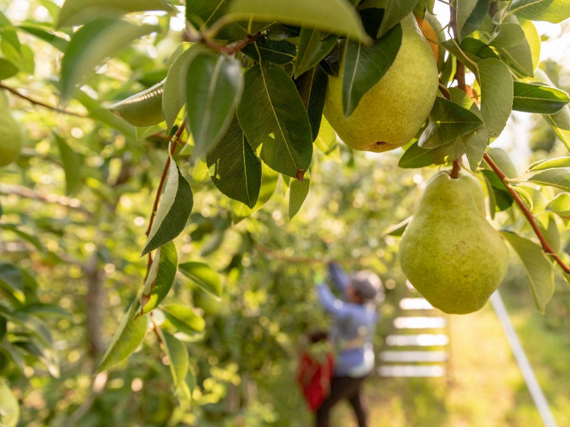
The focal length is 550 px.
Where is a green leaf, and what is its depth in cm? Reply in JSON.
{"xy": [276, 120], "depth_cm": 37.5}
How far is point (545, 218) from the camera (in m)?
0.53
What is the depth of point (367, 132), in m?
0.39
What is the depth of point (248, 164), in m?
0.41
